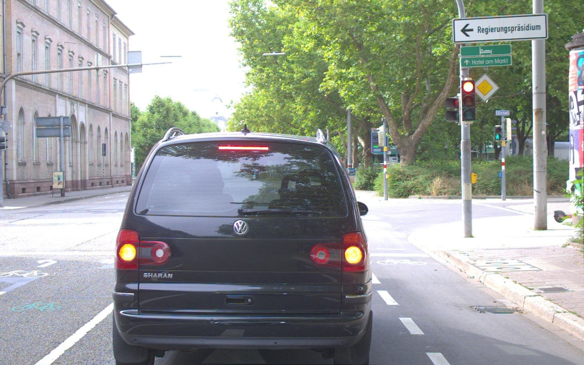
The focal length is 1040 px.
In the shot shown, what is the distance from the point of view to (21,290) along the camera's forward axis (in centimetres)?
1262

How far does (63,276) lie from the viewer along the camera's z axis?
14098 mm

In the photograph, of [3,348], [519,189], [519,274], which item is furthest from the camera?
[519,189]

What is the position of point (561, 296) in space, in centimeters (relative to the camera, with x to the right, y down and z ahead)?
(301, 130, 1155)

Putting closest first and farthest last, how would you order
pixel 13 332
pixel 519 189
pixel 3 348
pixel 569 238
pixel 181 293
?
pixel 181 293 < pixel 3 348 < pixel 13 332 < pixel 569 238 < pixel 519 189

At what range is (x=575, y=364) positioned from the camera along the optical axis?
27.0 ft

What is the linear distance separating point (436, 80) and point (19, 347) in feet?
137

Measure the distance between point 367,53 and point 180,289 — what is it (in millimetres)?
41739

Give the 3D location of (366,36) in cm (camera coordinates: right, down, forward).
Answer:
(333, -616, 4550)

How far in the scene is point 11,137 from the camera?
4162cm

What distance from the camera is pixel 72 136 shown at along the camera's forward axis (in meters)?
54.7

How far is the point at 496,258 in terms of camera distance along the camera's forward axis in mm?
15743

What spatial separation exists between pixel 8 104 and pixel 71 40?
14081mm

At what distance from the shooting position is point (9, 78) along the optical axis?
4976 cm

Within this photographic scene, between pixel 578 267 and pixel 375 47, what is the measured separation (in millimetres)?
35661

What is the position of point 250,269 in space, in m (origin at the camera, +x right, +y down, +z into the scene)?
(-0.24, 0.56, 6.44)

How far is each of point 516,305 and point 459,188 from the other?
104ft

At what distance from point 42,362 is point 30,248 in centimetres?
1117

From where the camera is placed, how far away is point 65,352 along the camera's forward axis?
27.3ft

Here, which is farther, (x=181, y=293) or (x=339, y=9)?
(x=339, y=9)

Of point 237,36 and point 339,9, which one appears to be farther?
point 237,36

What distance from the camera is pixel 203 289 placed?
253 inches

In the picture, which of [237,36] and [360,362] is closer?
[360,362]
